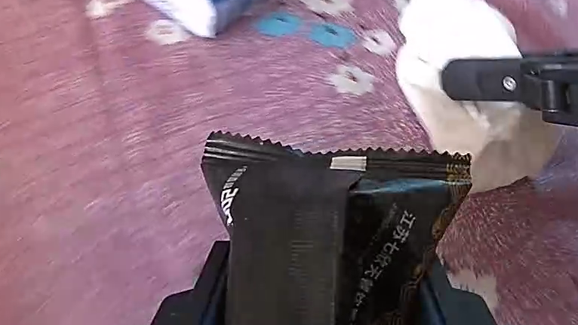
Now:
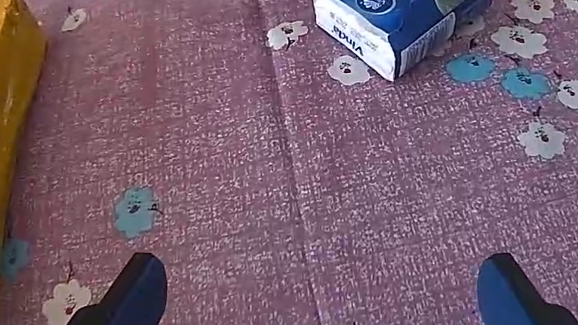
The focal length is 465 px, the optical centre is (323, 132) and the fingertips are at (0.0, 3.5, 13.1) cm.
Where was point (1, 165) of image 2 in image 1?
out of view
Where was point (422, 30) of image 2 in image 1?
out of view
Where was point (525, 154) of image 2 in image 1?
[336, 92]
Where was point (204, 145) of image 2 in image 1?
[34, 109]
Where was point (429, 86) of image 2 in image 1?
[242, 41]
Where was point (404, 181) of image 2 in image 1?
[224, 122]
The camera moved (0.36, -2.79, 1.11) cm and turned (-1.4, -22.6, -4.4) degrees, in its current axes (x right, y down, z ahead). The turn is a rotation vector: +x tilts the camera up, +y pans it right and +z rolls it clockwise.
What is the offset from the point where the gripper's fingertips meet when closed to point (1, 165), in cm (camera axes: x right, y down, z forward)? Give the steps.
In image 1: out of view, so can't triangulate
Depth by eye: about 19.0 cm
Right of the camera: about -15.9 cm
Down from the camera: about 1.6 cm
Offset = (right, down, depth) - fingertips = (-15.9, 1.6, 19.0) - (0.0, 3.5, 13.1) = (-15.9, -1.9, 5.9) cm
Between the fingers? no
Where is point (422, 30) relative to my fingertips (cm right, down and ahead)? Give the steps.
In image 1: out of view, so can't triangulate
Depth by eye: about 19.2 cm
Right of the camera: about 4.3 cm
Down from the camera: about -4.4 cm
Offset = (right, down, depth) - fingertips = (4.3, -4.4, 19.2) - (0.0, 3.5, 13.1) = (4.3, -7.9, 6.1) cm
Between the fingers? no
